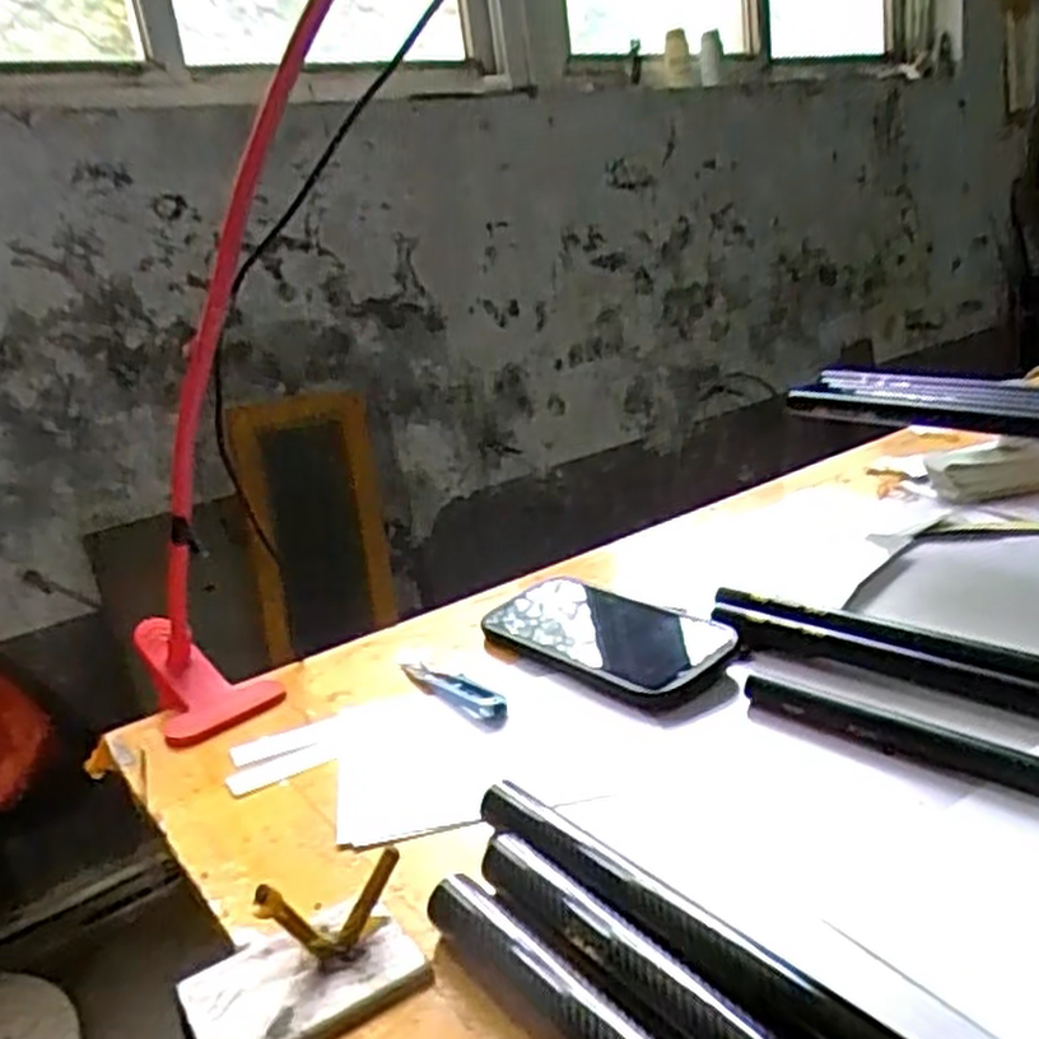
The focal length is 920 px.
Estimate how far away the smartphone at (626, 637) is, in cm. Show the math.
Edges: (500, 605), (714, 668)
True size across the view ≈ 13.9 cm
Size in pixels = √((714 - 500)² + (668 - 605)²) = 223 px
Depth = focal length · true size / size in pixels = 920 · 13.9 / 223 = 57.3 cm
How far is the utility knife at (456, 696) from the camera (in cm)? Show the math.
Edges: (401, 665), (507, 717)
True size across the view ≈ 7.0 cm
Size in pixels = √((507 - 401)² + (717 - 665)²) = 118 px
Depth = focal length · true size / size in pixels = 920 · 7.0 / 118 = 54.6 cm
